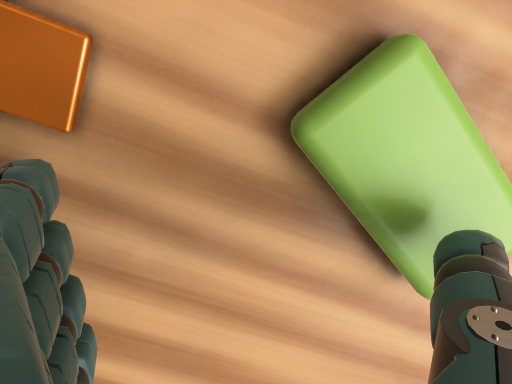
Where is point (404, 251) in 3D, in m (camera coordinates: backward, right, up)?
(-0.200, 0.081, -0.032)

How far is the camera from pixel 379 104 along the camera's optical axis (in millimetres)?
172

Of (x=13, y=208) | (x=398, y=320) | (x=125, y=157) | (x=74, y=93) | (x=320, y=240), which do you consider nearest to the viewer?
(x=13, y=208)

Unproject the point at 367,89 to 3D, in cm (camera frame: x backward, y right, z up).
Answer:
(-16.9, 5.1, 4.7)

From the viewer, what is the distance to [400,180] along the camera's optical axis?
185 millimetres

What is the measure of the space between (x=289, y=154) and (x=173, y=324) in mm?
138

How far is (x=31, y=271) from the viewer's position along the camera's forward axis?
12.2 cm

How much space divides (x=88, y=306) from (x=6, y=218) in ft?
0.53

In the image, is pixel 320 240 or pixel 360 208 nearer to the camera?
pixel 360 208

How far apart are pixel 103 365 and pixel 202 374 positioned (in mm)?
69

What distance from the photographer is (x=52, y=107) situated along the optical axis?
0.19m

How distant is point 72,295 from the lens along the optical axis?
16.2 centimetres

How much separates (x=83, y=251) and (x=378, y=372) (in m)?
0.22

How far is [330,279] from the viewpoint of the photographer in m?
0.24

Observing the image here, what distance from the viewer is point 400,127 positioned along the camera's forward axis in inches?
6.92

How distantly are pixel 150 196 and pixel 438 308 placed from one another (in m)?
0.16

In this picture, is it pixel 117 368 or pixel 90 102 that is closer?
pixel 90 102

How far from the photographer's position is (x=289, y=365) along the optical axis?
262 millimetres

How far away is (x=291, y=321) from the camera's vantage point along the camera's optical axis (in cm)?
24.9

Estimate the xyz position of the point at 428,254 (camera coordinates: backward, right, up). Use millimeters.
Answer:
(-201, 94, -34)

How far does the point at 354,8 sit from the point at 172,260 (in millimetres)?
173

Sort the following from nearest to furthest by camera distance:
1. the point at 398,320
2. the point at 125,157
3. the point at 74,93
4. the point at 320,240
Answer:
1. the point at 74,93
2. the point at 125,157
3. the point at 320,240
4. the point at 398,320
